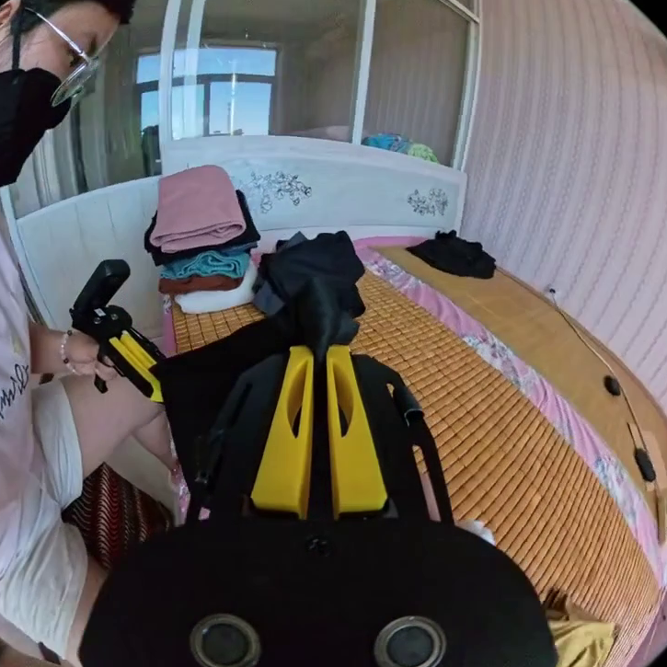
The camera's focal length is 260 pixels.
Input: Which one is more in the foreground, pixel (523, 290) or pixel (299, 210)?
(1) pixel (299, 210)
(2) pixel (523, 290)
Output: 1
Input: Which one is more in the foreground, pixel (185, 156) or pixel (372, 219)?
(1) pixel (185, 156)
(2) pixel (372, 219)
Output: 1
Input: Which one is more in the foreground, pixel (465, 415) or pixel (431, 322)?
(1) pixel (465, 415)
(2) pixel (431, 322)
Output: 1
Input: How far is pixel (454, 435) from where the picture was taken?
(1) 109 cm
(2) 52 cm
Output: 2
